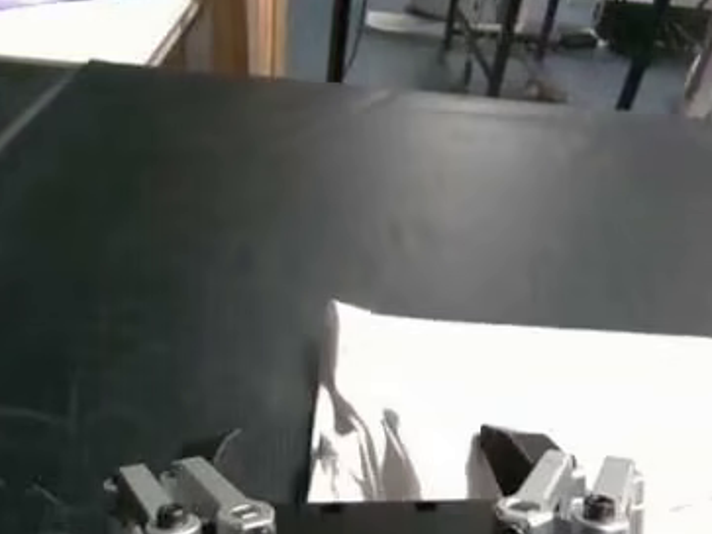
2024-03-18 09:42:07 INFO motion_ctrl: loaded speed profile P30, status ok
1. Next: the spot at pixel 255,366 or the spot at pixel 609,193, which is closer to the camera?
The spot at pixel 255,366
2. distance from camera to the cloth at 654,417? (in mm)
276mm
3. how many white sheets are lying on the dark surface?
just one
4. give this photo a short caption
white sheet on a dark tabletop
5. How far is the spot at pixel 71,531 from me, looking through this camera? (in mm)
204mm
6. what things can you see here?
a dark table, a wrinkled white sheet, metal gripper parts along the bottom edge, and some dark legs or poles in the background.
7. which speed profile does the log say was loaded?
P30
